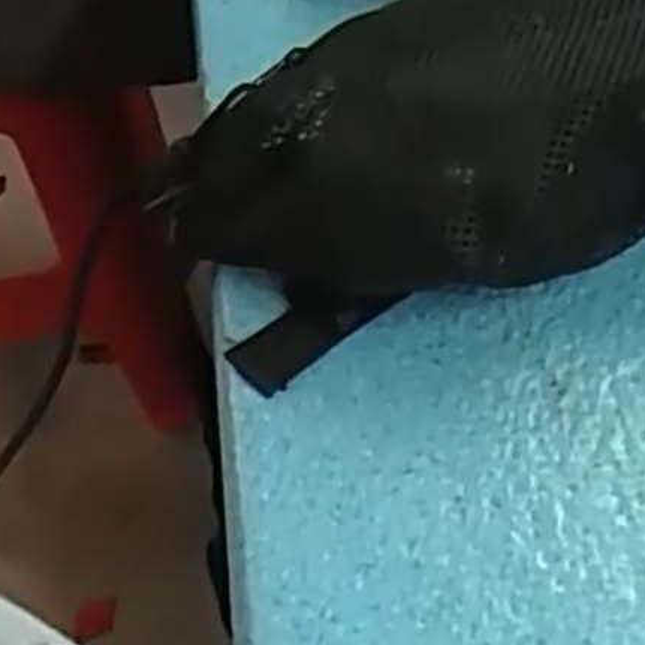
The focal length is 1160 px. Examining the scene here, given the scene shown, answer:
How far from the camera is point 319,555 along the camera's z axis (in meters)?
0.37

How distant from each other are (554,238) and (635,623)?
119 millimetres

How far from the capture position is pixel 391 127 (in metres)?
0.38

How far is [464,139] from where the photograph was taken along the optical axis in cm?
37.5

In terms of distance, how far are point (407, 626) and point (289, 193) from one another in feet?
0.47

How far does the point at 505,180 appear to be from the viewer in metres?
0.37

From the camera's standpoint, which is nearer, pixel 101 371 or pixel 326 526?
pixel 326 526

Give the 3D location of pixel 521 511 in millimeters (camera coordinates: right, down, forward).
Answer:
(63, 59, 373)

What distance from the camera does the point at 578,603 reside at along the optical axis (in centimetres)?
35.2

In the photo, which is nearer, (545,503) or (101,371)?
(545,503)

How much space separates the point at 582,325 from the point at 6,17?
56.4cm

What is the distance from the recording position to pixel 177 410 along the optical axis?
1258 millimetres

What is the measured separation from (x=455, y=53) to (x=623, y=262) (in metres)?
0.10

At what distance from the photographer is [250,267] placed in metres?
0.44

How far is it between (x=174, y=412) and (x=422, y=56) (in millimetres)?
902

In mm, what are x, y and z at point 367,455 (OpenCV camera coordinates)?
(15, 42, 389)

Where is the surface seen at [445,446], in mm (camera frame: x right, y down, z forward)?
(41, 40, 389)

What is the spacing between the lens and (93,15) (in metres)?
0.82

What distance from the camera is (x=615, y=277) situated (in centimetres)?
42.6

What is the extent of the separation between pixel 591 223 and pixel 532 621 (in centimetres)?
12.5
